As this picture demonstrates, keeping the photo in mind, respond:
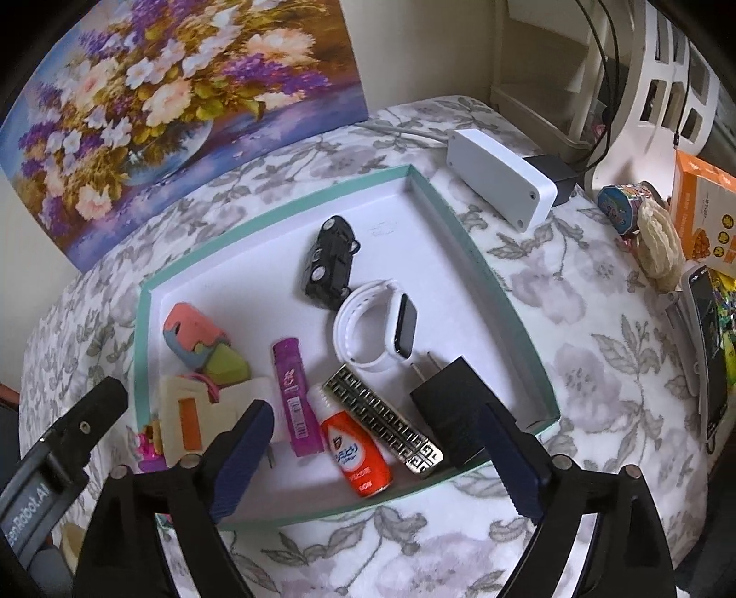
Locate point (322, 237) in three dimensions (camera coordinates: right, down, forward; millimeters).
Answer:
(-38, -64, 199)

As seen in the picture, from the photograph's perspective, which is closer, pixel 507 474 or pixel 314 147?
pixel 507 474

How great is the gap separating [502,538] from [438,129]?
0.423m

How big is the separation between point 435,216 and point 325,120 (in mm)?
235

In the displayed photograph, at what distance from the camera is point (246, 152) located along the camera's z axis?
1.008 feet

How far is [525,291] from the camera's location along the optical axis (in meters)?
0.197

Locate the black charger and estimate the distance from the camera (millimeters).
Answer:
[454,415], 142 millimeters

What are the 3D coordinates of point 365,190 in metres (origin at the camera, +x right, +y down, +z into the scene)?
(-0.007, -0.120, 0.236)

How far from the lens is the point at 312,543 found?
0.146 meters

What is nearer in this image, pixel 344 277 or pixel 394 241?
pixel 344 277

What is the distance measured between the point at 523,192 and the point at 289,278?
207 millimetres

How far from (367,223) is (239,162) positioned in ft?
0.795

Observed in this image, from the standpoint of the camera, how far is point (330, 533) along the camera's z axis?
5.83 inches

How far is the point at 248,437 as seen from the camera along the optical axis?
0.268 ft

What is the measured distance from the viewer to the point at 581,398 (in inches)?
6.24

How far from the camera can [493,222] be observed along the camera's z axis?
0.225 meters

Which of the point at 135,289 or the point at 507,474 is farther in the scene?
the point at 135,289

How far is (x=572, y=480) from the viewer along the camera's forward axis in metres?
0.054
